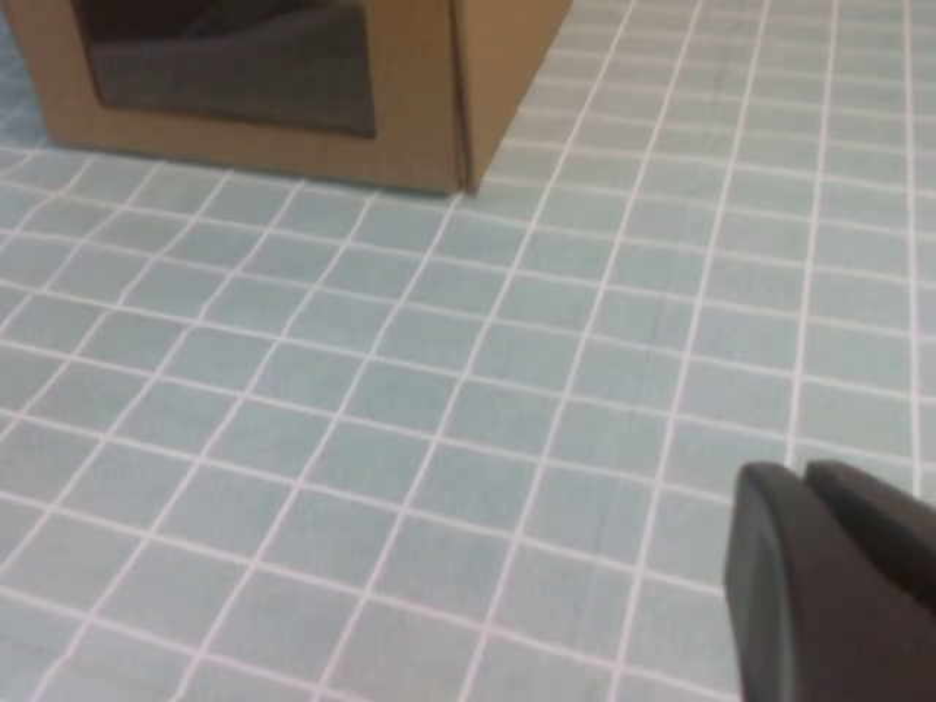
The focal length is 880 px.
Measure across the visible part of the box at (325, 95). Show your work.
Physical size ≈ 30.9 cm
Edge pixels: (38, 95), (522, 95)
Size in the image = 522 − 38 = 484 px
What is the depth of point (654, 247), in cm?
47.6
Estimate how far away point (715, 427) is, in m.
0.38
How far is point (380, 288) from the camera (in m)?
0.47
